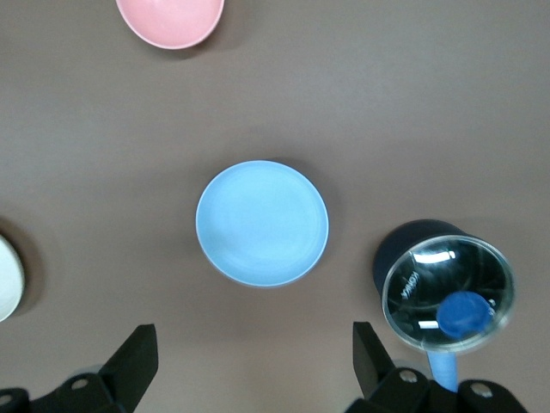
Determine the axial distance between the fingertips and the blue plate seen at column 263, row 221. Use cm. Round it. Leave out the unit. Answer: 36
